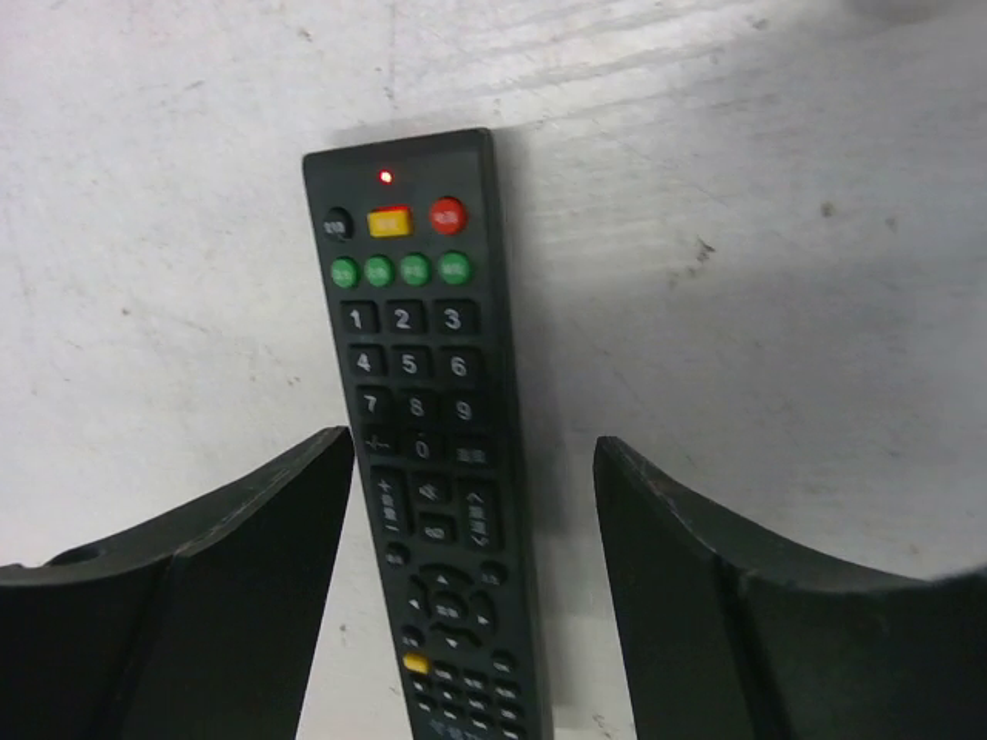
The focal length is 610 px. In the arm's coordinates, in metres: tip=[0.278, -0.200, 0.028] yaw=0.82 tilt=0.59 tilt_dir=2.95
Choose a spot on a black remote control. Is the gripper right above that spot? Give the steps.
Black remote control: at (406, 211)
Where the gripper would land: (470, 446)
Gap right in the image ≈ -0.012 m
Gap up in the image ≈ 0.056 m
Image right, in the arm's axes = (cos(yaw), sin(yaw)) = (cos(0.82), sin(0.82)) = (0.682, 0.731)
Image up, in the arm's axes = (-sin(yaw), cos(yaw)) = (-0.731, 0.682)
Move = gap right × image right + gap up × image up = -0.012 × (0.682, 0.731) + 0.056 × (-0.731, 0.682) = (-0.049, 0.029) m
Goal = tip + move = (0.278, -0.200) + (-0.049, 0.029) = (0.229, -0.171) m
Distance to move = √((-0.049)² + 0.029²) = 0.057 m
Lined up (within 0.02 m)? 0.057 ≥ 0.02, so no
